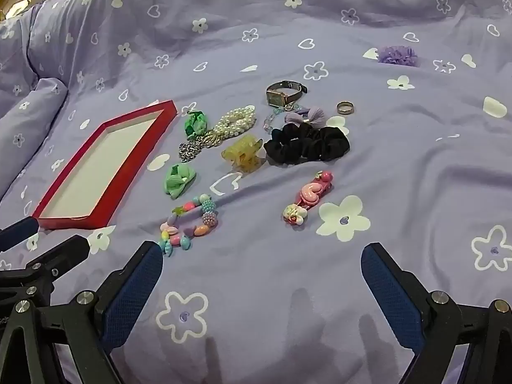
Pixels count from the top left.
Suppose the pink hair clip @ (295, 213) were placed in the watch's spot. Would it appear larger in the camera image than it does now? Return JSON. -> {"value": "no"}
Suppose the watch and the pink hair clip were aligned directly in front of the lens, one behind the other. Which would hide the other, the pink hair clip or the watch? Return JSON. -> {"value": "the pink hair clip"}
